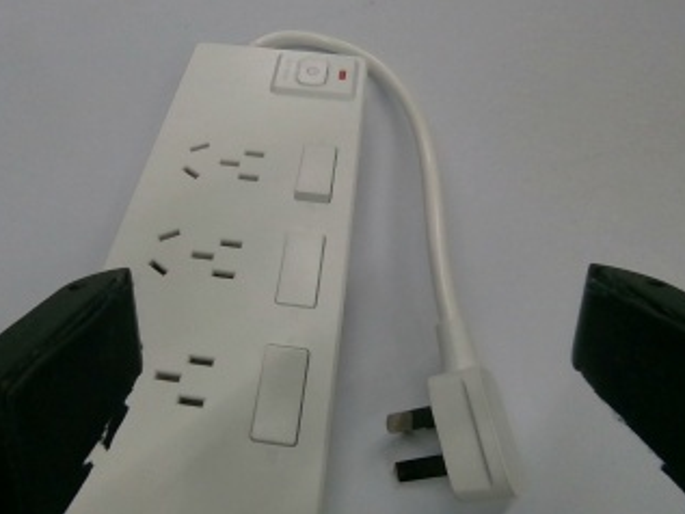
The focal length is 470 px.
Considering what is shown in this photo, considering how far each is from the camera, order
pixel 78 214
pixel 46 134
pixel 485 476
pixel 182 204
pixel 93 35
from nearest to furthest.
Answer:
pixel 485 476
pixel 182 204
pixel 78 214
pixel 46 134
pixel 93 35

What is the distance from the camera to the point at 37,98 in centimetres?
23.5

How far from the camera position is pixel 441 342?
156mm

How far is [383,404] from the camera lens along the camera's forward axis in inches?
6.66

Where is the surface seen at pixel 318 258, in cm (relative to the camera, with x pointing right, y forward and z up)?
(-0.9, 16.9, 0.0)

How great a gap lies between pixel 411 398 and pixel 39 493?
0.13m

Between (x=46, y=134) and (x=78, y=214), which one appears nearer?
(x=78, y=214)

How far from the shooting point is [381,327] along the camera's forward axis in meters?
0.18

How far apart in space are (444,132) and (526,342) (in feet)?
0.37

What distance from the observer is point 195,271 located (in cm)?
16.2

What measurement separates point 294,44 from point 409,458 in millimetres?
223

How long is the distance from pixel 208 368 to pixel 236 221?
57 millimetres

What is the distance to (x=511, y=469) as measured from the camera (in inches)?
5.12

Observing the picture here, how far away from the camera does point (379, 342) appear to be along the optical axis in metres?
0.18

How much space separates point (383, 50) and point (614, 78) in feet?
0.42

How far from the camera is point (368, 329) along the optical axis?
0.18 meters

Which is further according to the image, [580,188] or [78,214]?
[580,188]

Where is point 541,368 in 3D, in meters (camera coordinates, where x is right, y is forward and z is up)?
(0.074, 0.182, -0.042)

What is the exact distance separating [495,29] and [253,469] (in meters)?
0.28

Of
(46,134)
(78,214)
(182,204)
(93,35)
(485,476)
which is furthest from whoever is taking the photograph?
(93,35)

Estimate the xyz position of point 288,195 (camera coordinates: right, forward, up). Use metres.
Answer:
(-0.021, 0.182, 0.024)

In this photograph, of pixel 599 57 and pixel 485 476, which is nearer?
pixel 485 476

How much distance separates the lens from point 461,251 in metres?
0.20
